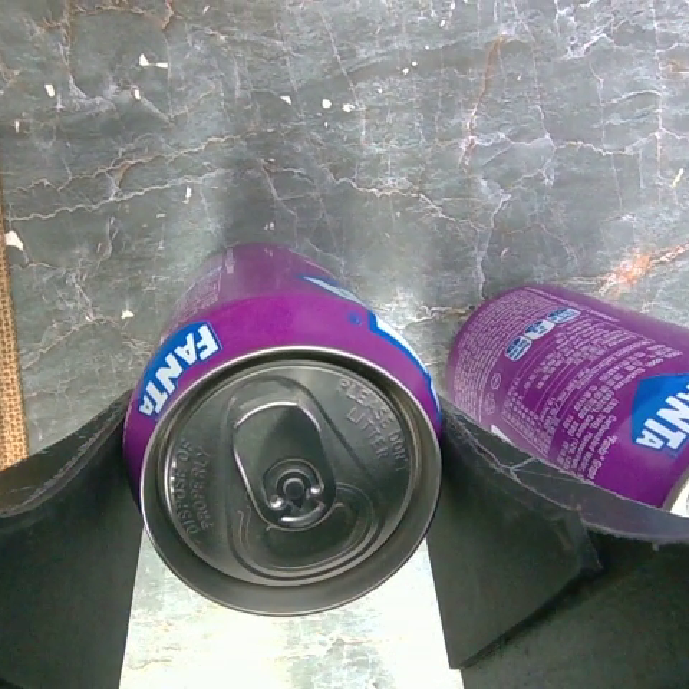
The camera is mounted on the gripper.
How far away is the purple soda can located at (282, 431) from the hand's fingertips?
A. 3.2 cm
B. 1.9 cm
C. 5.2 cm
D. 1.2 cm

C

